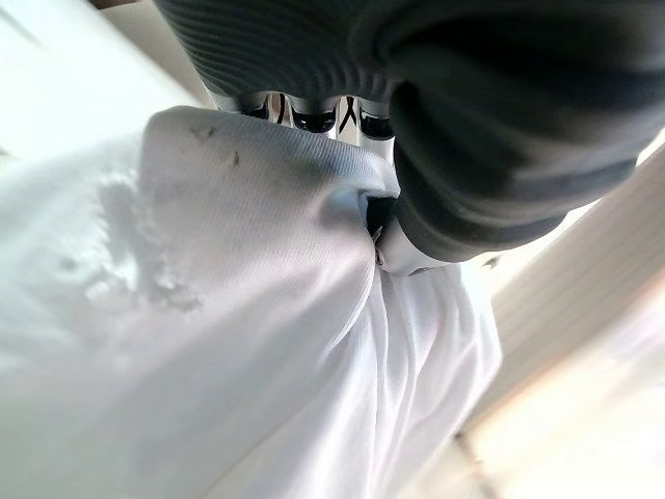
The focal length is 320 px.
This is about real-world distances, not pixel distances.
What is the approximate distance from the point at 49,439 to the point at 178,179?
0.101 meters

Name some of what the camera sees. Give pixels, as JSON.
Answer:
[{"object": "cloth", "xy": [270, 313]}]

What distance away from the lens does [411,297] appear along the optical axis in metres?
0.109

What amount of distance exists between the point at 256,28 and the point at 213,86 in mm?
34

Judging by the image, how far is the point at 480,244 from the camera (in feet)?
0.241

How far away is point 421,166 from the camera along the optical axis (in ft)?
0.213

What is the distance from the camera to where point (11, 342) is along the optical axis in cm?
11.2

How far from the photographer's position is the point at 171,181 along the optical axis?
9.9 centimetres

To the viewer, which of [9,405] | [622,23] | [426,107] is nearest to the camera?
[622,23]

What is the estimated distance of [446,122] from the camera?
5.6 centimetres

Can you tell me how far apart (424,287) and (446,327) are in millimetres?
18

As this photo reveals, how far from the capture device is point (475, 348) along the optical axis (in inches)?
4.71

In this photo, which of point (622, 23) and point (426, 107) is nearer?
point (622, 23)

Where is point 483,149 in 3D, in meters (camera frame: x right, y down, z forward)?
(0.024, -0.020, 0.055)

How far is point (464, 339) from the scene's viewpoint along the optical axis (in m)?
0.117

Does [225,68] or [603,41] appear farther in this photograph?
[225,68]

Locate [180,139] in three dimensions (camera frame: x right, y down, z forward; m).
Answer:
(-0.048, -0.038, 0.097)

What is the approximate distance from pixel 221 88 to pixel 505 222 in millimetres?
76
